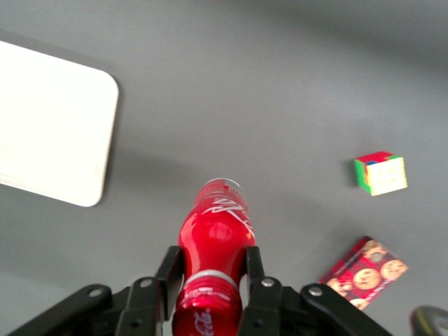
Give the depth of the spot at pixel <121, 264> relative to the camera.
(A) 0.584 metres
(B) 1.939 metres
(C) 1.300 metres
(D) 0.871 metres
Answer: A
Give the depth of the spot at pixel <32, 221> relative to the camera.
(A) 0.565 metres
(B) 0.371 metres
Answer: A
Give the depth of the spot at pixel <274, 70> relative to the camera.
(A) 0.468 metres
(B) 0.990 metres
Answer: A
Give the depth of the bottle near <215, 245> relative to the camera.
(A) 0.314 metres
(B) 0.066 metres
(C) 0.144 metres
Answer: C
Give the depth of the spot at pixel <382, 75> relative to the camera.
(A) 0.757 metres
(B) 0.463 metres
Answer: B
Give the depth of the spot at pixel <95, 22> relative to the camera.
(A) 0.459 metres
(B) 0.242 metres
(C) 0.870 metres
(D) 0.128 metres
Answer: A
